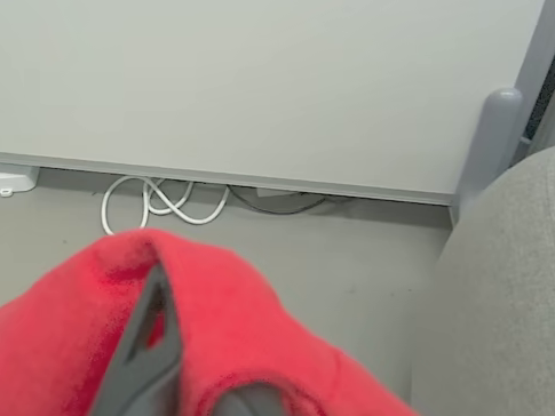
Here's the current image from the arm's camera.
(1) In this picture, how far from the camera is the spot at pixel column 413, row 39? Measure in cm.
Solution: 68 cm
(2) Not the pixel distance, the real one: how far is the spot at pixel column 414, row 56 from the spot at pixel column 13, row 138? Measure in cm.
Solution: 59 cm
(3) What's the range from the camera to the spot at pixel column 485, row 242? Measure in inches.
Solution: 17 in
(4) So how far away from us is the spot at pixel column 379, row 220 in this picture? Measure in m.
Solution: 0.89 m
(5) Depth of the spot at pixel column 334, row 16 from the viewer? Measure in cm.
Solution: 67 cm
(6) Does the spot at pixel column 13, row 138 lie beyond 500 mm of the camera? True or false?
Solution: true
